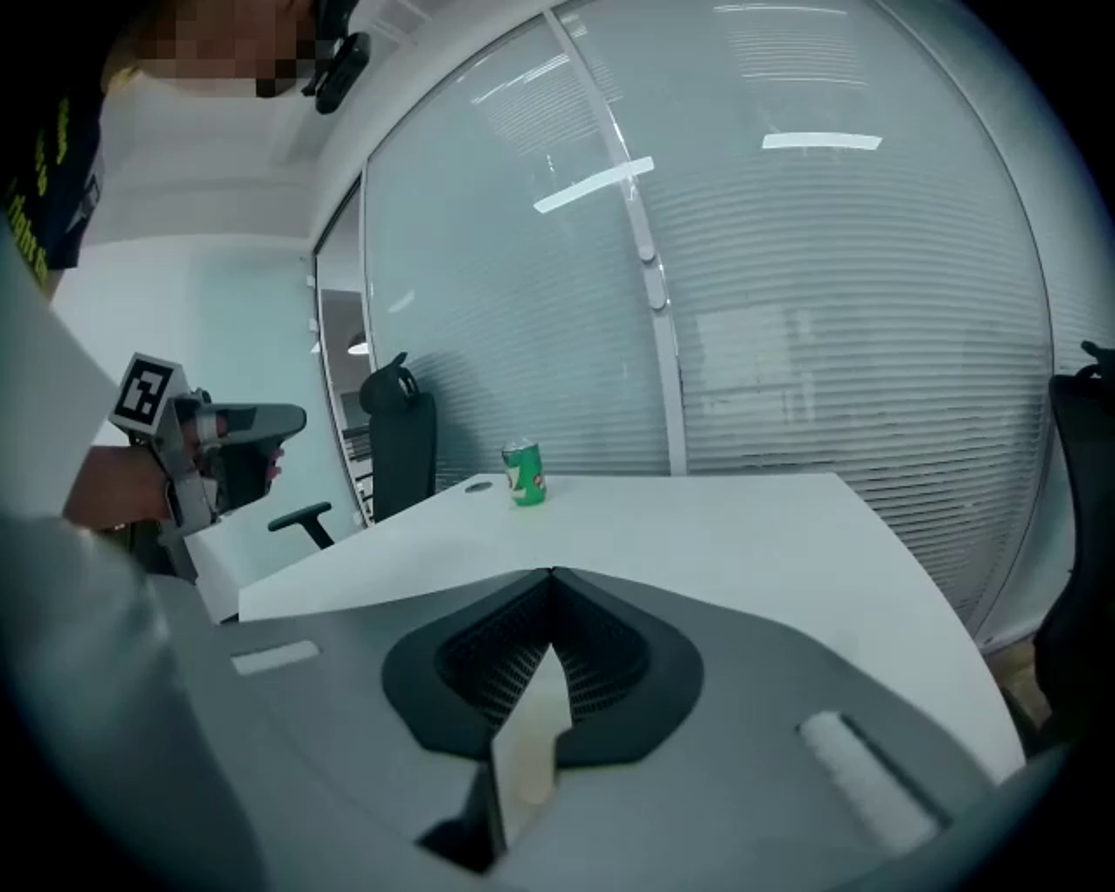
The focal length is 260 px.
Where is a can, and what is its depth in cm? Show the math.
Location: (521, 473)
Opposite edges: (519, 443), (530, 503)
Size in the image = sqrt((530 - 519)^2 + (503 - 443)^2) = 61 px
Real size ≈ 10.8 cm
Distance = focal length * real size / size in the image = 260 * 10.8 / 61 = 46.0 cm
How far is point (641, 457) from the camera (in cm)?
56.4
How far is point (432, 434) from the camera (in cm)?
67.9
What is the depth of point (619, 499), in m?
0.428
